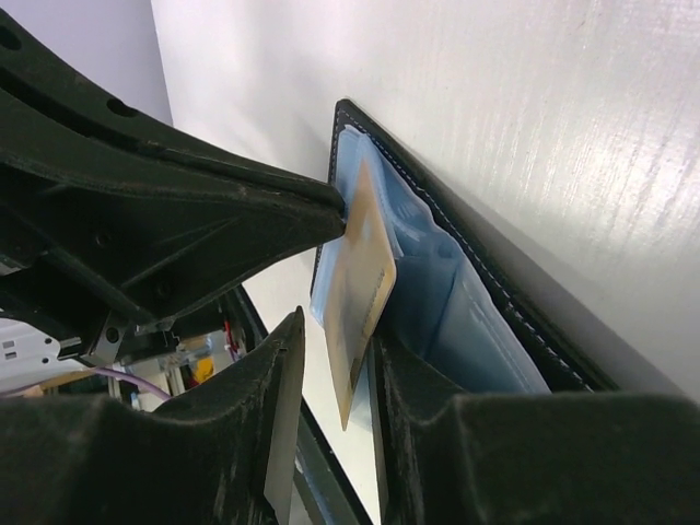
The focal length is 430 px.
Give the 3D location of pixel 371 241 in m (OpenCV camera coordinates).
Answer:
(0.005, -0.007, 0.125)

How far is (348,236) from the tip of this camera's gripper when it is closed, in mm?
30

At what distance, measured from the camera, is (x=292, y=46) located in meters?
0.182

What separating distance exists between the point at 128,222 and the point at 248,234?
3.9cm

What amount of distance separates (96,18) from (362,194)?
60.2 centimetres

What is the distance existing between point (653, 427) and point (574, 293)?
0.194 ft

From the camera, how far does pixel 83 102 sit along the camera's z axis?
12.8 cm

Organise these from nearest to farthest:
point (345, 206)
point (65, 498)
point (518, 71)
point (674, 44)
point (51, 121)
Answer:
point (65, 498)
point (674, 44)
point (518, 71)
point (51, 121)
point (345, 206)

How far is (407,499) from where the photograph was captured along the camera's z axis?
62 millimetres

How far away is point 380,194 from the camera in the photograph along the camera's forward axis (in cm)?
12.4

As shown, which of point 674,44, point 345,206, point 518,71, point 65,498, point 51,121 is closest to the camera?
point 65,498

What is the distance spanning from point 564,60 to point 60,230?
0.458ft

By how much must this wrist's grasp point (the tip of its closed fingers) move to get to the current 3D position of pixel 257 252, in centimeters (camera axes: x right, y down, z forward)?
(-2.8, -2.4, 0.6)

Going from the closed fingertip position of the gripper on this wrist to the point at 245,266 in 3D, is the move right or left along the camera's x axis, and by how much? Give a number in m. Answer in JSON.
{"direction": "left", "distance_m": 0.034}

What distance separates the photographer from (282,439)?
99mm

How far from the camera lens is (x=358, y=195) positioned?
139 mm

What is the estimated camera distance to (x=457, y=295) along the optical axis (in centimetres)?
10.5

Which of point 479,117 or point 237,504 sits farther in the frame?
point 479,117

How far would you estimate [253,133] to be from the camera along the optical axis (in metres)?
0.266

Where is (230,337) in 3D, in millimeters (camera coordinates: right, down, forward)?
(-145, 86, 506)

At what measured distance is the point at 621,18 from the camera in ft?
0.221

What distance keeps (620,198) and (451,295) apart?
4.5 cm

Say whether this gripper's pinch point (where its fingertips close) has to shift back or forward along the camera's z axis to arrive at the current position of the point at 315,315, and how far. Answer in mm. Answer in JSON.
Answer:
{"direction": "forward", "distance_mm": 45}

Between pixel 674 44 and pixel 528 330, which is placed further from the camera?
pixel 528 330

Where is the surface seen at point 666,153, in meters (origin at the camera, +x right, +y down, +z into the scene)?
(0.049, -0.017, 0.066)

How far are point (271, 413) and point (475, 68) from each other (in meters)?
0.087

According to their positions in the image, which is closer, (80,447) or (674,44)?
(80,447)
